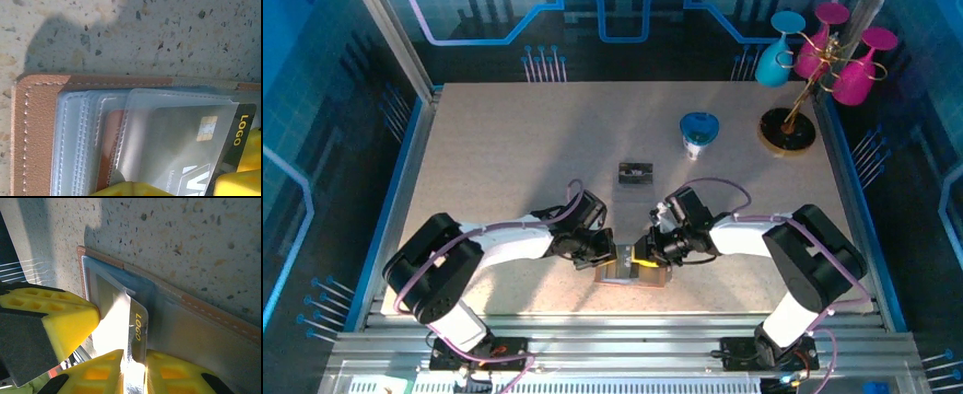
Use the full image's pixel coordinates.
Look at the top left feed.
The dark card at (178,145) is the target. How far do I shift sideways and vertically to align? Jog 0.019 m to the right and 0.014 m up.
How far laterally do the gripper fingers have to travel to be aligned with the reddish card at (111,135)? 0.007 m to the left.
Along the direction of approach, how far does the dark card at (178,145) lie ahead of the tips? Something like 0.013 m.
